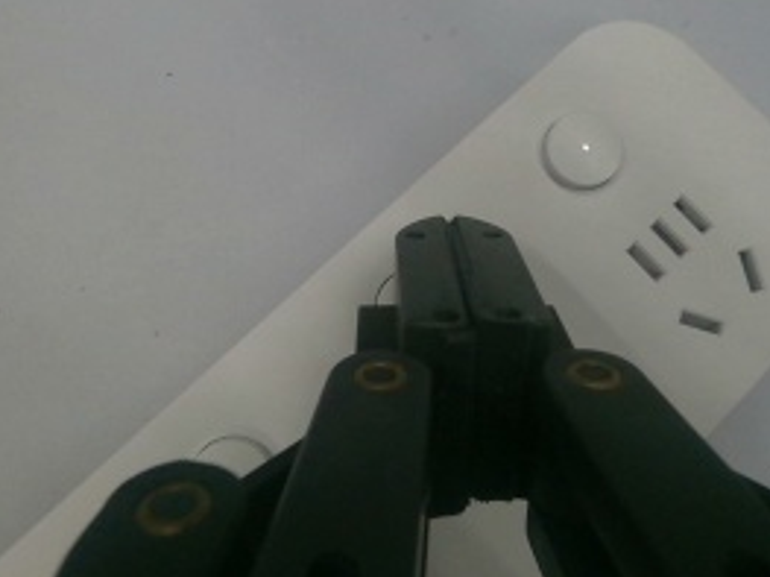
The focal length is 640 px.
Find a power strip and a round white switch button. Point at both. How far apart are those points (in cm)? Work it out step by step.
Power strip: pixel (671, 215), depth ≈ 11.9 cm
Round white switch button: pixel (581, 147), depth ≈ 11.9 cm
Offset across the image ≈ 2.1 cm
Depth offset = 11.9 - 11.9 = 0.0 cm
Straight-line distance = √(offset across the image² + depth offset²) = √(2.1² + 0.0²) = 2.1 cm
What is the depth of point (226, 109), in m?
0.149
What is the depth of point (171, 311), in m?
0.140
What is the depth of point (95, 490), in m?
0.105
